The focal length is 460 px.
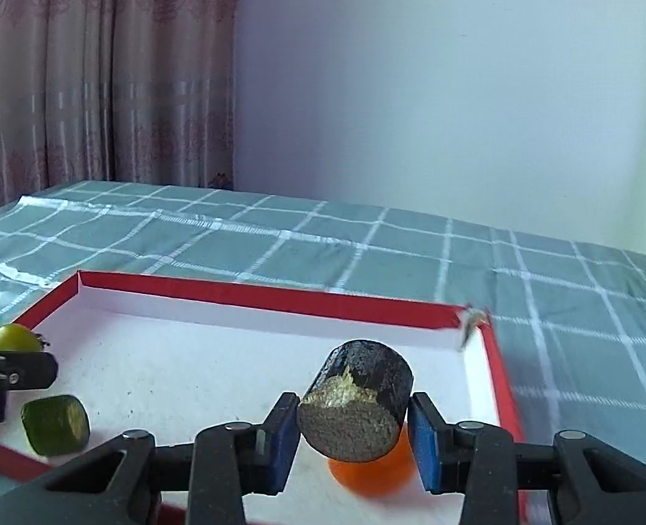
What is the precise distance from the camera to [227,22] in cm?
127.2

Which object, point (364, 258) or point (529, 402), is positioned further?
point (364, 258)

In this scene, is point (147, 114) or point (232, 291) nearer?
point (232, 291)

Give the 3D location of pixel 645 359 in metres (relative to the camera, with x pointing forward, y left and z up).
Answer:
(0.321, -0.275, -0.079)

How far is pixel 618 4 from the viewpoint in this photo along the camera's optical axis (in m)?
0.754

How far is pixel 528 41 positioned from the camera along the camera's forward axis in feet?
2.963

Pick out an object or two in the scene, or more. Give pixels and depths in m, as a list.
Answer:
- green fruit (12, 339): 0.197 m

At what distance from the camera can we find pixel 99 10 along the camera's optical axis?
898 millimetres

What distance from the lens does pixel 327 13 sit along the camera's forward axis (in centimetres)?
113.5

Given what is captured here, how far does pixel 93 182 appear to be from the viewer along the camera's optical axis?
77.5 cm

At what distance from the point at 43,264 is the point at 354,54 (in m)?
0.965

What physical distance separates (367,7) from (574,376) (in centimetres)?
107.8

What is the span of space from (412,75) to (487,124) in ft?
0.735

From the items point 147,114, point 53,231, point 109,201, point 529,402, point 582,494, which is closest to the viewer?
point 582,494

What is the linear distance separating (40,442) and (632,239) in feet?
3.663

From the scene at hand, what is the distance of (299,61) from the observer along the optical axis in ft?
4.016

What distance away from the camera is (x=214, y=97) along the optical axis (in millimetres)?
1359

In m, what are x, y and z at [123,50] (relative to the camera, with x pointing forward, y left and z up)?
(0.989, 0.498, 0.529)
